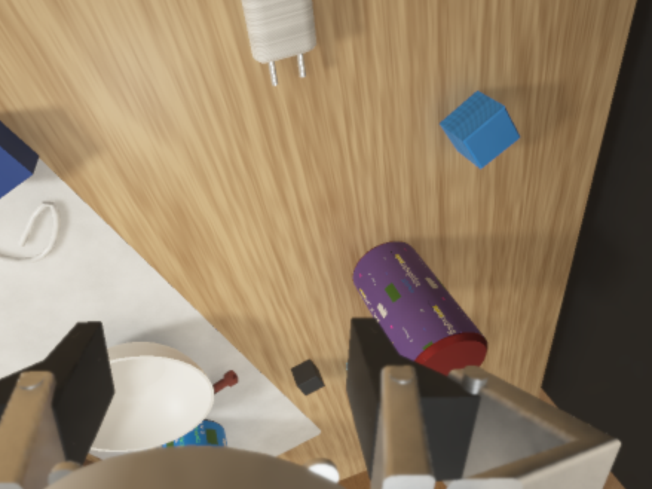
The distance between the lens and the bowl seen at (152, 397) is 44.2 centimetres.
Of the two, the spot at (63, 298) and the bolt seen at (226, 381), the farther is the bolt seen at (226, 381).
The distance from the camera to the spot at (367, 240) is 42.1 centimetres.
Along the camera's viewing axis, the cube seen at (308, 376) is 48.7 centimetres out.
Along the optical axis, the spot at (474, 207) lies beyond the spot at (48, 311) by 9.5 centimetres.
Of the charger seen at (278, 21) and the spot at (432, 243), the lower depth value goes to the charger seen at (278, 21).
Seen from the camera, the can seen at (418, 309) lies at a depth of 36.4 centimetres.
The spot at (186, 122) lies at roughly 29.6 centimetres from the camera.
